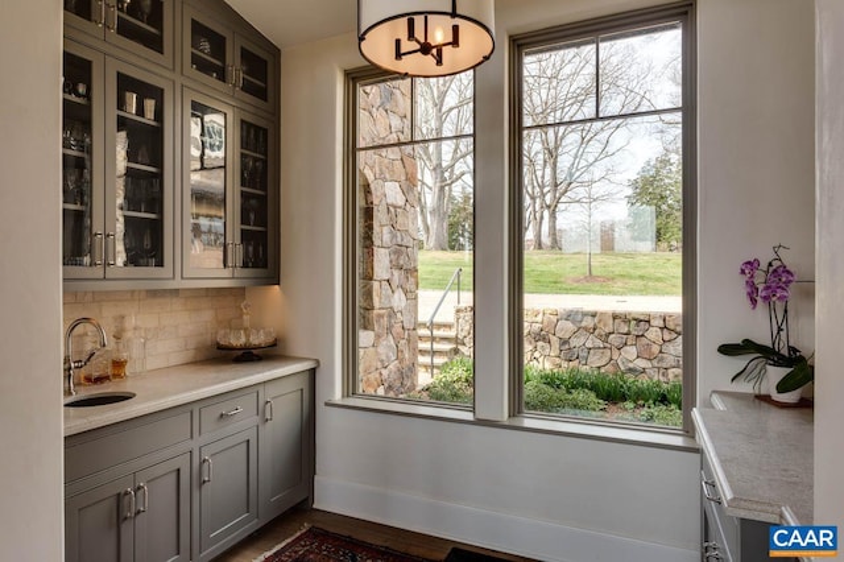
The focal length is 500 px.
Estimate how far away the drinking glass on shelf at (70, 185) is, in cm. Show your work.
Edges: (70, 168), (70, 203)
Physical size ≈ 14.9 cm
Apparent size = 203 - 168 = 35 px
Depth = focal length × physical size / apparent size = 500 × 14.9 / 35 = 212.9 cm
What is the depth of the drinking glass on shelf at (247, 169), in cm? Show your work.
Edges: (247, 155), (246, 186)
Physical size ≈ 19.4 cm
Apparent size = √((247 - 246)² + (186 - 155)²) = 31 px
Depth = focal length × physical size / apparent size = 500 × 19.4 / 31 = 312.9 cm
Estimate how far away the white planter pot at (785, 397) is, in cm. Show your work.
Edges: (784, 367), (784, 403)
Physical size ≈ 14.8 cm
Apparent size = 403 - 367 = 36 px
Depth = focal length × physical size / apparent size = 500 × 14.8 / 36 = 205.6 cm
